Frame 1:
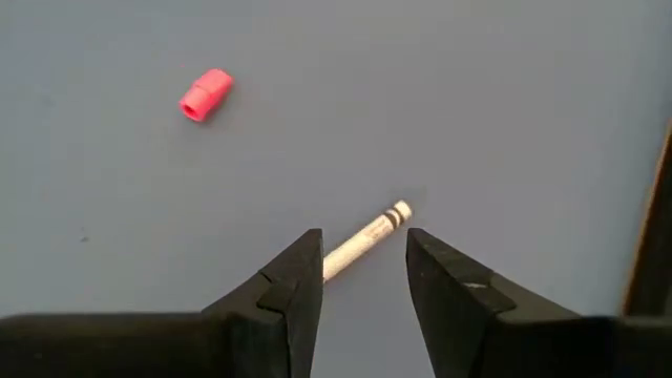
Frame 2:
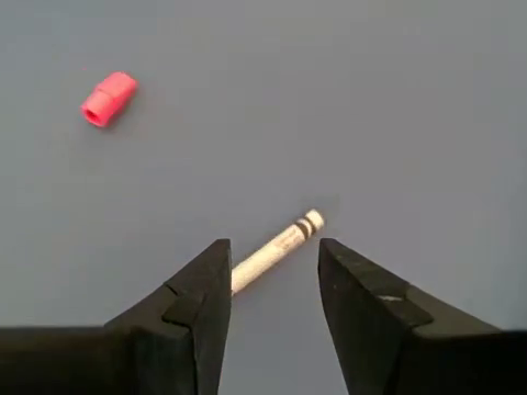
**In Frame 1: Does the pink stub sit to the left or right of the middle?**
left

